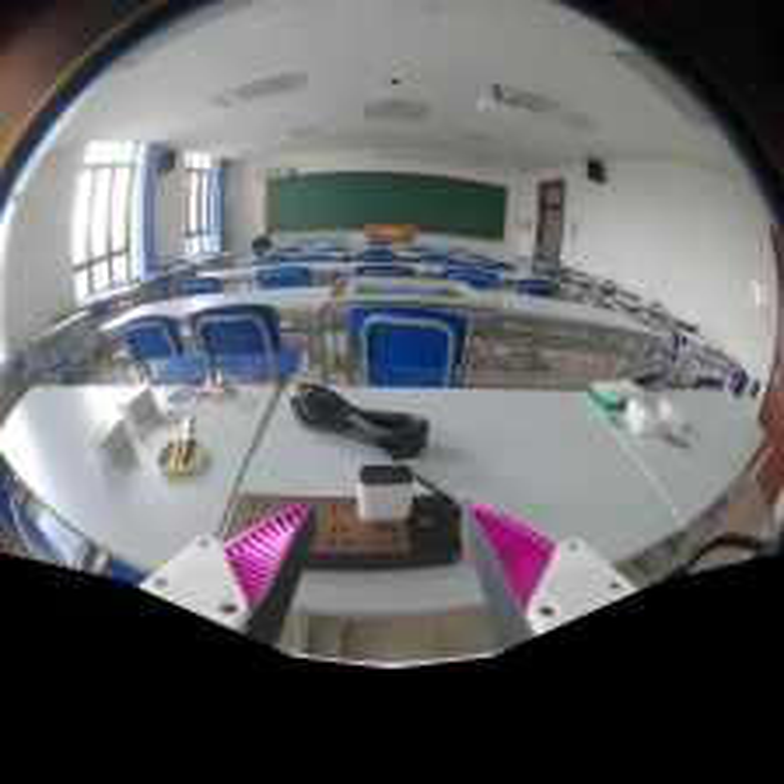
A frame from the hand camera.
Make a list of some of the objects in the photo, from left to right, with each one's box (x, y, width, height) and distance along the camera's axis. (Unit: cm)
1. blue chair: [119, 315, 91, 70]; 95.9 cm
2. white box: [119, 385, 42, 39]; 42.1 cm
3. yellow scissors: [158, 416, 48, 60]; 35.3 cm
4. blue chair: [178, 276, 42, 22]; 164.6 cm
5. blue chair: [189, 304, 112, 81]; 104.0 cm
6. blue curtain: [210, 158, 18, 94]; 474.4 cm
7. blue chair: [256, 266, 56, 24]; 181.2 cm
8. green chalkboard: [266, 172, 242, 70]; 562.5 cm
9. blue chair: [350, 308, 119, 80]; 99.3 cm
10. white charger: [357, 466, 56, 56]; 25.9 cm
11. blue chair: [444, 266, 53, 24]; 187.1 cm
12. blue chair: [518, 280, 42, 18]; 188.6 cm
13. white box: [626, 396, 36, 38]; 43.6 cm

